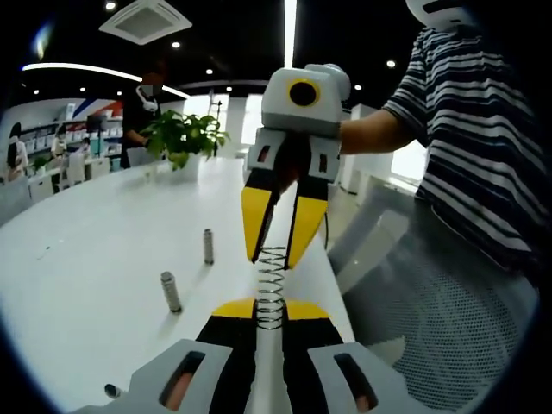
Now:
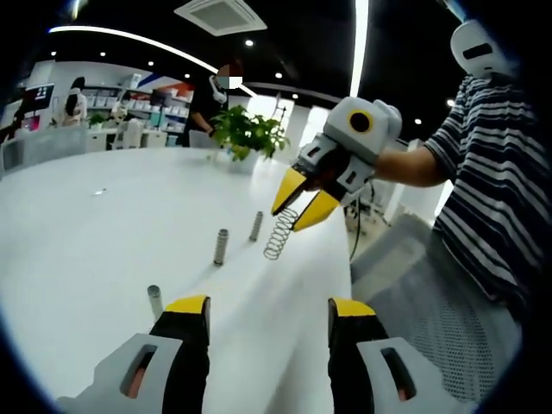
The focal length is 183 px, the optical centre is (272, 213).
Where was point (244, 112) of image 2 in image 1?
[175, 115]
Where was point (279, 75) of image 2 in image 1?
[209, 71]
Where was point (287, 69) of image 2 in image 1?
[217, 63]
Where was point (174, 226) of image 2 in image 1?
[122, 270]
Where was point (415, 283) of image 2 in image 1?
[407, 259]
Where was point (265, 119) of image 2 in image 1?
[198, 117]
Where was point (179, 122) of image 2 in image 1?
[119, 142]
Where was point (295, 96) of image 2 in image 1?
[229, 88]
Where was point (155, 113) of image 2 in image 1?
[94, 140]
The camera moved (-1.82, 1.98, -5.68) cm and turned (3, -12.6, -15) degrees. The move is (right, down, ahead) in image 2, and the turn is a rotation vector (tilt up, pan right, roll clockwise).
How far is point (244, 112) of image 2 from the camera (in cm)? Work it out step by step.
Match in image 1: (175, 115)
Lens distortion: too large to triangulate
Depth ≈ 79.3 cm
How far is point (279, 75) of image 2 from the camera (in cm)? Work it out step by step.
Match in image 1: (209, 71)
Lens distortion: too large to triangulate
Depth ≈ 356.3 cm
